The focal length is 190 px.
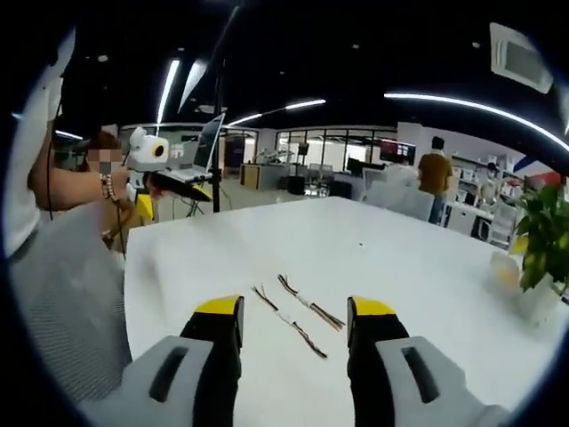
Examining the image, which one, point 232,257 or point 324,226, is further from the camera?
point 324,226

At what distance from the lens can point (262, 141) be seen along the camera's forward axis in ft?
19.714

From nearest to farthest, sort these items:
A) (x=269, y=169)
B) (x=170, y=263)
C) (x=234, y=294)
(x=234, y=294), (x=170, y=263), (x=269, y=169)

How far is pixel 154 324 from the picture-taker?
0.626ft

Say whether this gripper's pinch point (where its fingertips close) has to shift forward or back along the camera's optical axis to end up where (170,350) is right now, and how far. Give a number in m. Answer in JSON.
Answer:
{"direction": "back", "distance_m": 0.080}

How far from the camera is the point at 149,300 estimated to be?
0.233 metres

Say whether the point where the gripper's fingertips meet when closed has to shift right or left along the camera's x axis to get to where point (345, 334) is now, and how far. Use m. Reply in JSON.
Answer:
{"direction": "right", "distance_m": 0.067}

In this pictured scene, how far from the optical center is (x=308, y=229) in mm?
623

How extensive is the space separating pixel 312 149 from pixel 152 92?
5332 millimetres

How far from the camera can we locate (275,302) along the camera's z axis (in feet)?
0.946

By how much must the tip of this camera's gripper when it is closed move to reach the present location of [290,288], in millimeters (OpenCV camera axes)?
(-13, 74, 199)

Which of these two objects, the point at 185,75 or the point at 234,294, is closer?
the point at 234,294

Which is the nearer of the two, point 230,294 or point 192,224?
point 230,294

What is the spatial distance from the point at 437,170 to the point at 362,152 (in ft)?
14.474

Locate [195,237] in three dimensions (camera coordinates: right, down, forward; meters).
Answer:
(-0.274, 0.058, 0.490)

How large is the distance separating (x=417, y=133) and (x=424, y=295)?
6.001 metres

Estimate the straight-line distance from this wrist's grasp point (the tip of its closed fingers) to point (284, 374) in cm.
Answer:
13.3

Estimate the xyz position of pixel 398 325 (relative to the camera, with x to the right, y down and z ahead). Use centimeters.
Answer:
(4.9, 4.9, 6.5)

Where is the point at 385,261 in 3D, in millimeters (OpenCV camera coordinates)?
(247, 114, 442)

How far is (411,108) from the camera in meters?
3.735

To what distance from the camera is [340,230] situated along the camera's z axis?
63.9cm

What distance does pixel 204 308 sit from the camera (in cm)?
8.6

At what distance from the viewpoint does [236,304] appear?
0.098 metres

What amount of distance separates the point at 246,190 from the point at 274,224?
4.847 meters

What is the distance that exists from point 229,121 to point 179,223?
5.896 m

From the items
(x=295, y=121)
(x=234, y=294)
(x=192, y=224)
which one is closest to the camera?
(x=234, y=294)

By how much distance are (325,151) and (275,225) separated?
6180mm
